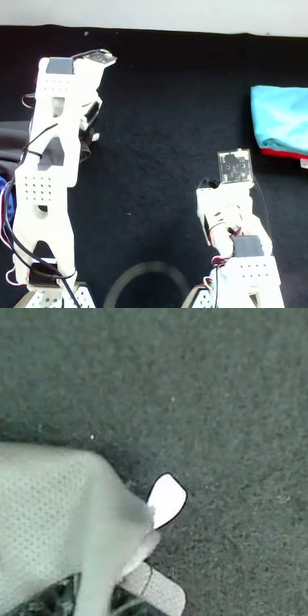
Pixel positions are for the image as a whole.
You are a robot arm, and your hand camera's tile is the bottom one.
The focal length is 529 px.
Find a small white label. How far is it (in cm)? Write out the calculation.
Pixel: (166, 499)
Opposite edges: (152, 511), (179, 484)
Span in pixels = √((179 - 152)² + (511 - 484)²) = 38 px
Real span ≈ 1.1 cm
Distance = focal length × real span / span in pixels = 529 × 1.1 / 38 = 15.3 cm
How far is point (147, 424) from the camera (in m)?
0.14
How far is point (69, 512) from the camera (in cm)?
14.3
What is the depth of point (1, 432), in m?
0.14
